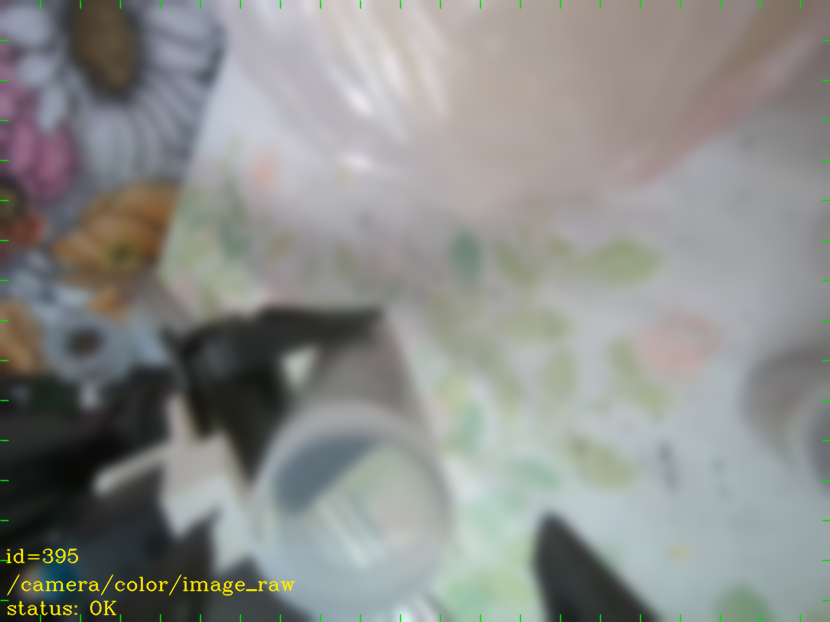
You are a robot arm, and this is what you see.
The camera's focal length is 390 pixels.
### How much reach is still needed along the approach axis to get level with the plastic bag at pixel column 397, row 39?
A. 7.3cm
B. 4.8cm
B

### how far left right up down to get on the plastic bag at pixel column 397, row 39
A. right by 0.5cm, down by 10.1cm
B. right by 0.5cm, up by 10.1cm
B

